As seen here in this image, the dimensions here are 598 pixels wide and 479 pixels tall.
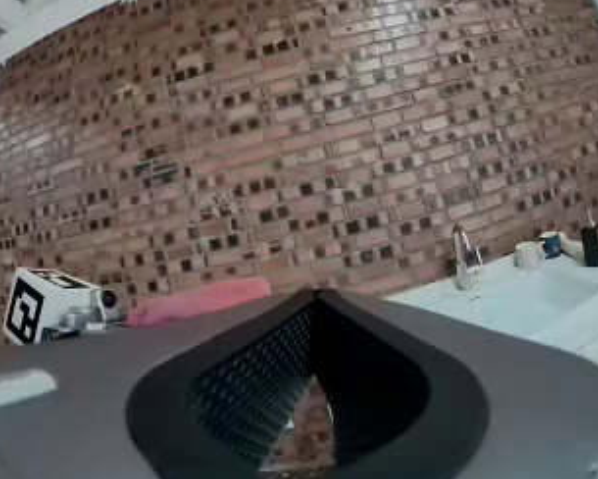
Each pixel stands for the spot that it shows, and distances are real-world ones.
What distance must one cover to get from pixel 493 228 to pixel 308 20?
117.1cm

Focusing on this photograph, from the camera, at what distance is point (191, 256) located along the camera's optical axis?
120.9 centimetres

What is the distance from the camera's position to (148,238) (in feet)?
4.008

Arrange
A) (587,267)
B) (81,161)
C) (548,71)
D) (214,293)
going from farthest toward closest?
(81,161) → (548,71) → (587,267) → (214,293)

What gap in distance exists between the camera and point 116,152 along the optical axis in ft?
3.900

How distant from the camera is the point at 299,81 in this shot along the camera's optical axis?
3.488ft

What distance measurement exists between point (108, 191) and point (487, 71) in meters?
1.753

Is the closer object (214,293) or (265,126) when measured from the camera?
(214,293)

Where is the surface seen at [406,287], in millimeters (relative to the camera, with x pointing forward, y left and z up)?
(1136, -410, -198)

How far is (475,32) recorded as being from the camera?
944 millimetres

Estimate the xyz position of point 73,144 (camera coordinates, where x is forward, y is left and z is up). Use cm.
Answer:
(121.3, 110.7, 38.8)

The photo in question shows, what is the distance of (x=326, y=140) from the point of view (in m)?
1.086

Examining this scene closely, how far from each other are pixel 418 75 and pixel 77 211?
5.417 ft

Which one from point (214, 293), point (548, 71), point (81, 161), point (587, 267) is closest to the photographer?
point (214, 293)

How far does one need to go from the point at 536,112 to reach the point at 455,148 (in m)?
0.443

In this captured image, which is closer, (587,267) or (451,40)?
(587,267)

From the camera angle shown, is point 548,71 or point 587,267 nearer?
point 587,267

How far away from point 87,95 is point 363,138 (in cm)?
133.9

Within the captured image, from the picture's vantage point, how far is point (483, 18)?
0.927m

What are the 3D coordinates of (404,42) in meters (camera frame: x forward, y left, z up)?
(0.990, -0.443, 0.797)

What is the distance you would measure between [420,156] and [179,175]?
0.978 m

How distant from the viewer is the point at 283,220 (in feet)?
3.767

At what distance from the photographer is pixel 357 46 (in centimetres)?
101.5
